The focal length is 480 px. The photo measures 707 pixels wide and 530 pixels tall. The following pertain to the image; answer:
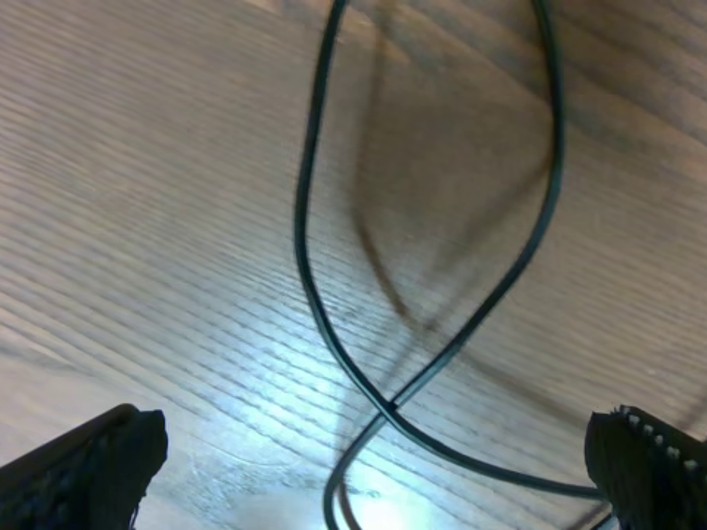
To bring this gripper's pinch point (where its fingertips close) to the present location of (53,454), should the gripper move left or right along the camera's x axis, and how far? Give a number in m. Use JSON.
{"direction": "left", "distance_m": 0.048}

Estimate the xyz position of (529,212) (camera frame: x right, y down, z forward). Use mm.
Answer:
(74, -22, 198)

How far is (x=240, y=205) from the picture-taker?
211mm

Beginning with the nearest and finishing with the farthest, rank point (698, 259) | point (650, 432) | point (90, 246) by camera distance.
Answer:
point (650, 432)
point (698, 259)
point (90, 246)

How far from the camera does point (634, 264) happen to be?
0.196 m

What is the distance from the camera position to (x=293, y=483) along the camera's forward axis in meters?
0.222

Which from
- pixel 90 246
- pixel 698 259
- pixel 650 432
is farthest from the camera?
pixel 90 246

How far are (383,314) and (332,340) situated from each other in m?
0.025

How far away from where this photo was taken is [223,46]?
0.671 ft

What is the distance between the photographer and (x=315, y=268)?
0.689 ft

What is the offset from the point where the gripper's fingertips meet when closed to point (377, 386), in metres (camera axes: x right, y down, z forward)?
(0.007, 0.020, 0.118)

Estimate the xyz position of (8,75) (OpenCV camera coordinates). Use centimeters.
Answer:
(-15.0, -8.3, 21.5)

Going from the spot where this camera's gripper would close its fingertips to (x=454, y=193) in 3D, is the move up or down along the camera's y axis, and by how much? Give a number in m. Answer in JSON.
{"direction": "up", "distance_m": 0.064}

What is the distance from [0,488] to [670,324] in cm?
22.5

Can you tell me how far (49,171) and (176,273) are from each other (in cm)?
7.2

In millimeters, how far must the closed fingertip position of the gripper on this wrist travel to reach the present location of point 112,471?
46

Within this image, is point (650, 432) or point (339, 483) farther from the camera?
point (339, 483)

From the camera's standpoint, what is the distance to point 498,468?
0.686 ft

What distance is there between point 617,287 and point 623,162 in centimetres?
5.3

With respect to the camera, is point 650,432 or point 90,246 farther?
point 90,246

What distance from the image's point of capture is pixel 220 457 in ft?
0.735

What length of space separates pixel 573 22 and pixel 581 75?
21 mm

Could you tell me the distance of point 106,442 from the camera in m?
0.079

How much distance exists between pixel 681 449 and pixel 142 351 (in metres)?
0.212

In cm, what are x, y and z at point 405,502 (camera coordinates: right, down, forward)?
(2.4, 10.9, 21.7)

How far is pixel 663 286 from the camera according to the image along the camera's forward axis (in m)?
0.195
